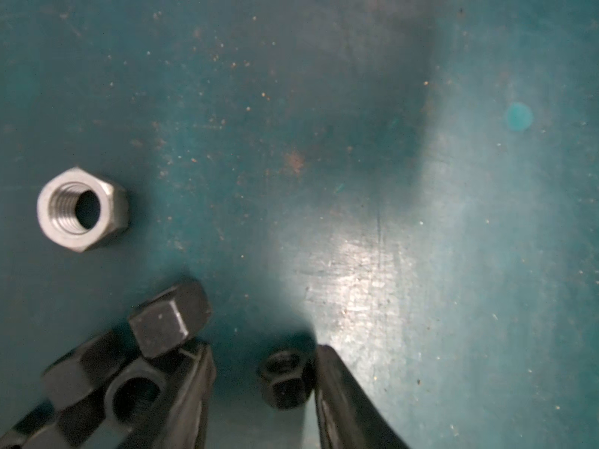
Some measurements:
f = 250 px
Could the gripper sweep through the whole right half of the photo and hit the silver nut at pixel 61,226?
no
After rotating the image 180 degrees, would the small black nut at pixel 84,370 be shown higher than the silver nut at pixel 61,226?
yes
